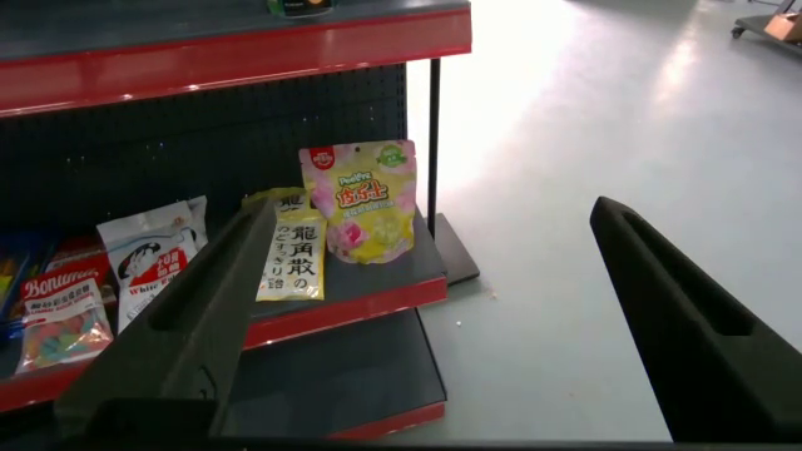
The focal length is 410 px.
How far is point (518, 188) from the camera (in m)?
1.64
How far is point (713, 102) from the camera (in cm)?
212.2
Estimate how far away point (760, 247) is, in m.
1.49
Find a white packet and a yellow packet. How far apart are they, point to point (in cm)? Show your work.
White packet: at (148, 242), depth: about 67.9 cm
Yellow packet: at (360, 176), depth: about 62.1 cm
Offset across the image: about 37.3 cm
Depth offset = 67.9 - 62.1 = 5.8 cm
Distance = sqrt(offset across the image^2 + depth offset^2) = sqrt(37.3^2 + 5.8^2) = 37.7 cm
